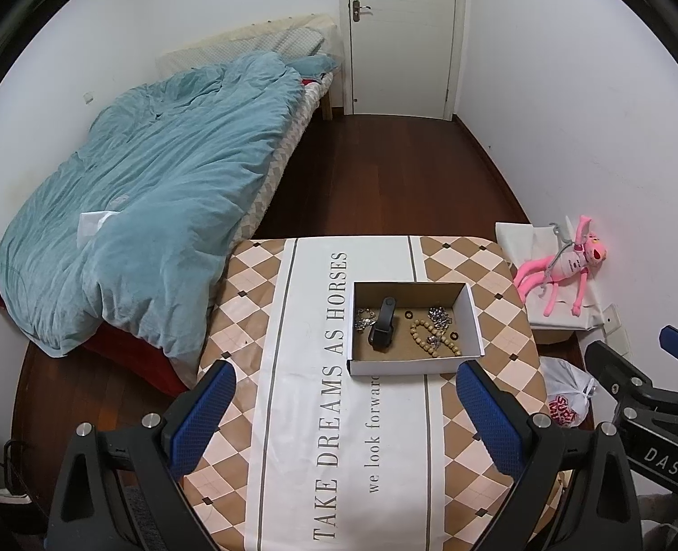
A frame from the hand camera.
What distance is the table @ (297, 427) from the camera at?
33.9 cm.
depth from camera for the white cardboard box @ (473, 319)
35.1 cm.
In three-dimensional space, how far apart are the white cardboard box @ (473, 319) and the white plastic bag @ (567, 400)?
57.1 cm.
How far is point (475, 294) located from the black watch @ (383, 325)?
20.2 cm.
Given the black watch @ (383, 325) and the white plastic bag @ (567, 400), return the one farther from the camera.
The white plastic bag.
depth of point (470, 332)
36.0 cm.
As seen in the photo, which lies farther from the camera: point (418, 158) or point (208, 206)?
Point (418, 158).
